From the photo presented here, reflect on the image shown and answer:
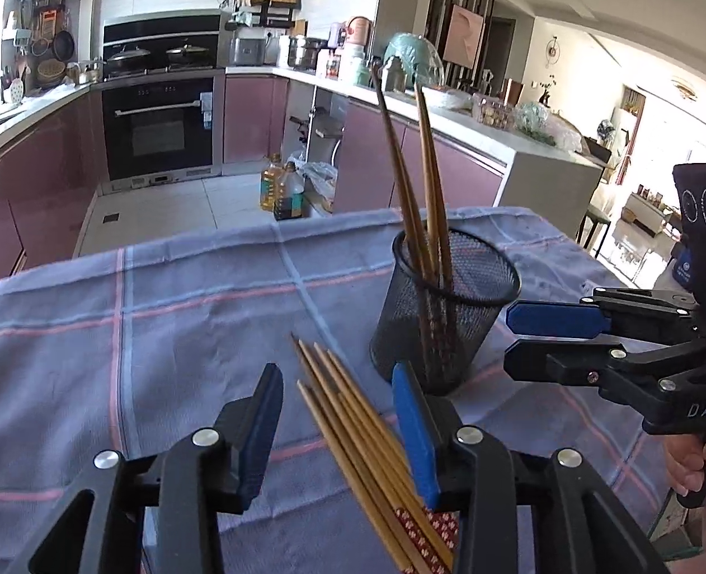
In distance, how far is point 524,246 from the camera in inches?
18.05

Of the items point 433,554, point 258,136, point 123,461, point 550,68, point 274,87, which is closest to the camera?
point 123,461

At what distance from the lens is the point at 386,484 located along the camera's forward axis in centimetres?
17.9

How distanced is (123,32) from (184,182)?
128.9 centimetres

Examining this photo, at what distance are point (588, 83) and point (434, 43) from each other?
10.489 ft

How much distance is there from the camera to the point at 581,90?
3.847 meters

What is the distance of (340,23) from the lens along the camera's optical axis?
1518 mm

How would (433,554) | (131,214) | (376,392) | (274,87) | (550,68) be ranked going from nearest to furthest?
1. (433,554)
2. (376,392)
3. (131,214)
4. (274,87)
5. (550,68)

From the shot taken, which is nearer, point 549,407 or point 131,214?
point 549,407

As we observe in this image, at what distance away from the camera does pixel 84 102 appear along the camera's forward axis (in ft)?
4.455

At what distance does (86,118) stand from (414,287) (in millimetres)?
2288

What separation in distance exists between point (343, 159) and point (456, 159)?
27.01 inches

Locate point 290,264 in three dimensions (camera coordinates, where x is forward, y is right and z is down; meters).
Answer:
(0.334, -0.061, -0.023)

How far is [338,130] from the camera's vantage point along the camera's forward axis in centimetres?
154.6

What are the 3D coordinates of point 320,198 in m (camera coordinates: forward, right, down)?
(1.693, -0.163, -0.445)

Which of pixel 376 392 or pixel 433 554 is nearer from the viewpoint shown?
pixel 433 554

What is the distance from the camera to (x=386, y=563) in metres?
0.142

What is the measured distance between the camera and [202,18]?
173.0cm

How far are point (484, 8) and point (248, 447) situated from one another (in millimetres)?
4437

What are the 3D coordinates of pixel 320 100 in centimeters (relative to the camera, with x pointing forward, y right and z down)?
(154.9, -15.6, -93.6)

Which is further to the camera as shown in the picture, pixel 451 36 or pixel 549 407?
pixel 451 36

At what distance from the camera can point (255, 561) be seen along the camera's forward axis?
5.17 inches

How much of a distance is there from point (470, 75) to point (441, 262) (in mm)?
4005
